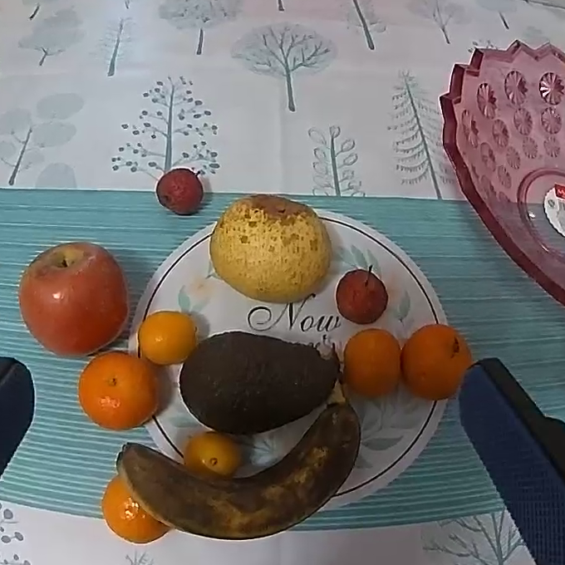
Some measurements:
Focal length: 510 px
From this vantage point, how far off is the white plate located at (410, 287)? -> 32.8 centimeters or so.
Guess the length of the avocado located at (253, 384). -> I'd guess 8.0 centimeters.
teleop here, will the yellow pear located at (268, 246) fit between the pads at 10 centimeters open? -> Yes.
From the camera's point of view, is the banana located at (243, 493) or the apple located at (73, 297) farther away? -> I'd go with the apple.
Compare the depth of the bench located at (76, 47) and the yellow pear located at (268, 246); which is closer to the camera? -> The yellow pear.
